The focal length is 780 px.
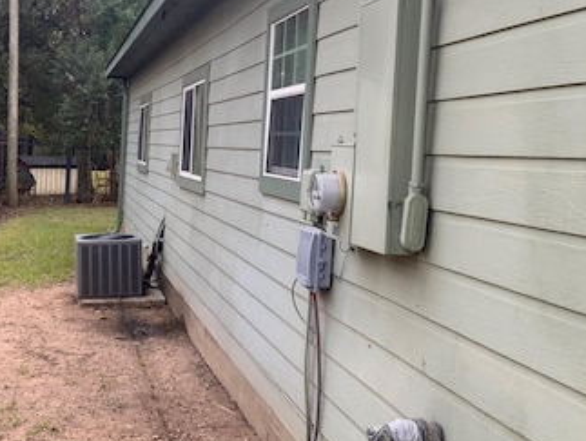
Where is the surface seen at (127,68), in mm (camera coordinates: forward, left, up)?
(11698, 2547, 2350)

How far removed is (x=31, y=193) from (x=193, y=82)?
53.1 ft

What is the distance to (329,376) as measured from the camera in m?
3.37

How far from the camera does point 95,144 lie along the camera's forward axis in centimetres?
2128

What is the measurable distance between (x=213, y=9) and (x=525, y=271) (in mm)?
4867

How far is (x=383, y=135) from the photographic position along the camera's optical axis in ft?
8.35

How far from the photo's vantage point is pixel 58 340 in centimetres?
639

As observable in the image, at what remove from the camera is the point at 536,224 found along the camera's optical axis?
1962mm

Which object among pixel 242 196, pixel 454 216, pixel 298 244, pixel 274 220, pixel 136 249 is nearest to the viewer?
pixel 454 216

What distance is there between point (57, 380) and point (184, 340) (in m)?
1.60

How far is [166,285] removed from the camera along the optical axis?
27.0ft

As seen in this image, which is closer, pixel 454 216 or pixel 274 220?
pixel 454 216

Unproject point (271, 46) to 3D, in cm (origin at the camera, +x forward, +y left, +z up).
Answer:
(456, 13, 103)

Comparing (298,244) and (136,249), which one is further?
(136,249)

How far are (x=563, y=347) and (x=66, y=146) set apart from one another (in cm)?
2090

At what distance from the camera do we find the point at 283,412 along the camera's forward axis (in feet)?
13.1

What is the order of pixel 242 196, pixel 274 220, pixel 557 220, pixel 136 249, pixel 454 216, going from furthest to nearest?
pixel 136 249 > pixel 242 196 > pixel 274 220 > pixel 454 216 > pixel 557 220

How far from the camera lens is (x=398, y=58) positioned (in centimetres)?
248

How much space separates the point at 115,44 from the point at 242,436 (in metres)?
18.2

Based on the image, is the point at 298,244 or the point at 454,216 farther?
the point at 298,244

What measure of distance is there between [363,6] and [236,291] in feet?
8.90

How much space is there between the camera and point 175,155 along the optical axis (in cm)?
805

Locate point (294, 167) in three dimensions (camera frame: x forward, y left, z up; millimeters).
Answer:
(4008, -5, 273)
